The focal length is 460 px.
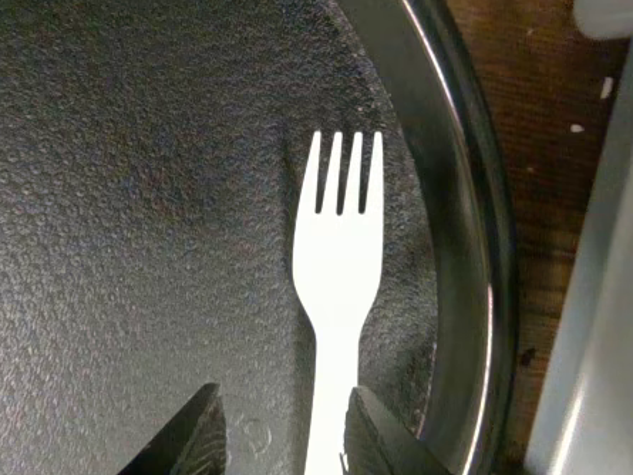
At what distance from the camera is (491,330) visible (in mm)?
136

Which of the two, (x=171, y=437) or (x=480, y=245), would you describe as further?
(x=480, y=245)

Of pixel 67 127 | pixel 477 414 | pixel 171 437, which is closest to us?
pixel 171 437

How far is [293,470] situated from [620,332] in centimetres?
10.6

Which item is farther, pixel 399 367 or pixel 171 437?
pixel 399 367

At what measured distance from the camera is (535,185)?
0.146 m

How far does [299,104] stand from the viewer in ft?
0.427

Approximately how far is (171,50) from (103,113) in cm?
2.5

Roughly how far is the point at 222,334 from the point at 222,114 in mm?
66

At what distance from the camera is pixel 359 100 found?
0.433 feet

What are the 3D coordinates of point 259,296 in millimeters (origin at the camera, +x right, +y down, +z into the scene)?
(-18, 18, 140)

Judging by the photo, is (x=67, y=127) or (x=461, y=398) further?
(x=461, y=398)

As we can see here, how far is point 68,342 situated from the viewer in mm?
135

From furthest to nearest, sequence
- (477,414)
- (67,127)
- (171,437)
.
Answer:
(477,414), (67,127), (171,437)

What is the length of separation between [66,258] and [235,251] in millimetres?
50

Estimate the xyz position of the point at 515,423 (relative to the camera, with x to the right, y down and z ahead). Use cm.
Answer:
(6.8, 6.3, 16.1)

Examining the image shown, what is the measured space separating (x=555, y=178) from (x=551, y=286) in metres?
0.035

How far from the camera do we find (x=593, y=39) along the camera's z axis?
0.130 m

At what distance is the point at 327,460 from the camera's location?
0.146 meters

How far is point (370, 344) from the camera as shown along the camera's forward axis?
0.482 ft

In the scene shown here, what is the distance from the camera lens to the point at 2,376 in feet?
0.441

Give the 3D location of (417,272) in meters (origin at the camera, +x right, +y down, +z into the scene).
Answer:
(0.030, 0.011, 0.143)

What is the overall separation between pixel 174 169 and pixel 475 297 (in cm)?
9.5
